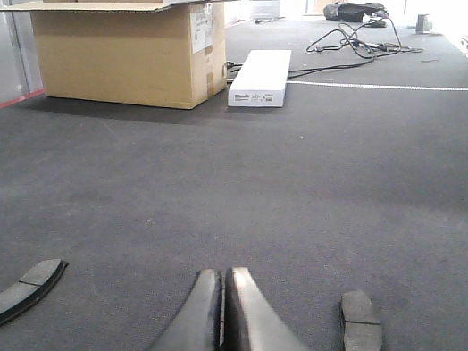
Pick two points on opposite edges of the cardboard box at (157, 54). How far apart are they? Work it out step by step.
True size ~ 50.2 cm
Edge pixels: (37, 54), (224, 55)
Size in the image = sqrt((224 - 37)**2 + (55 - 54)**2) = 187 px
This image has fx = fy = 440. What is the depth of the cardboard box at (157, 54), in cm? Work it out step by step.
Depth = focal length * true size / size in the image = 440 * 50.2 / 187 = 118.1 cm
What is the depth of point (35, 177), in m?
0.76
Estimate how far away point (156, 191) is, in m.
0.70
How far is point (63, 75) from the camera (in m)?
1.20
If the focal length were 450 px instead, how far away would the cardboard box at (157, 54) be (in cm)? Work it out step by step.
Depth = focal length * true size / size in the image = 450 * 50.2 / 187 = 120.8 cm
